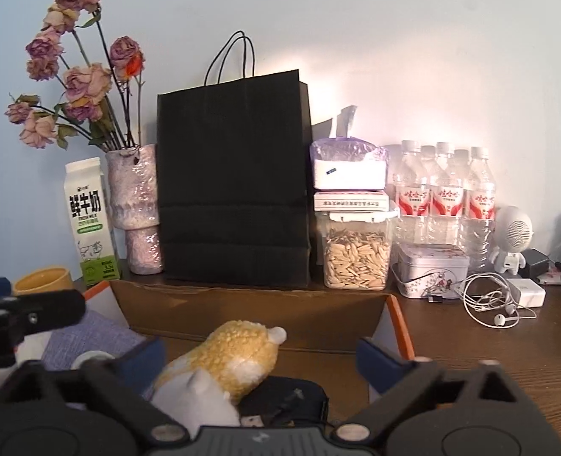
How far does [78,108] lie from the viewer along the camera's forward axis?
0.40 meters

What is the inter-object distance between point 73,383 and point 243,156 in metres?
0.43

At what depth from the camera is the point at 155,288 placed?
33.3 centimetres

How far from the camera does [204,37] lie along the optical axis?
1.736 feet

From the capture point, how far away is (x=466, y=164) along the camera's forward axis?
46.8 centimetres

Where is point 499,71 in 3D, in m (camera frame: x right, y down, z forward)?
(0.405, -0.303, 0.427)

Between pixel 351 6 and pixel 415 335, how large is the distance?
546mm

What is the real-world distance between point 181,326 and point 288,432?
317 mm

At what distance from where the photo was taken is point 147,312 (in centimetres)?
34.2

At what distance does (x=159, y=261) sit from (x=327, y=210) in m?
0.33

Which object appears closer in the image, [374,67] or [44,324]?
[44,324]

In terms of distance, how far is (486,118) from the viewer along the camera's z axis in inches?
18.00

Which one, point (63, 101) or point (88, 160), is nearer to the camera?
point (88, 160)

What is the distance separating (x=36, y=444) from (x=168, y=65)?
26.33 inches

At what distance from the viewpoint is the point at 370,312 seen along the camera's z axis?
0.29 m

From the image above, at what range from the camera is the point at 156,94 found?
1.892 ft

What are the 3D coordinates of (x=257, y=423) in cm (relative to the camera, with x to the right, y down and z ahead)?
(-1.4, 12.5, 17.5)

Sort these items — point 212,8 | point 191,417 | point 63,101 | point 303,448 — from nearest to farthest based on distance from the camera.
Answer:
point 303,448
point 191,417
point 212,8
point 63,101

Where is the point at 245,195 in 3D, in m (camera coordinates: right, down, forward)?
(-0.053, -0.049, 0.475)

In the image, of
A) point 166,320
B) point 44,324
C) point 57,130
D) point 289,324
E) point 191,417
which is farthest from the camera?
point 57,130

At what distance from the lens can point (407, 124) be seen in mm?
497

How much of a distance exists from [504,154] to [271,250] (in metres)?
0.46

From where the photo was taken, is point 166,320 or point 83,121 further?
point 83,121
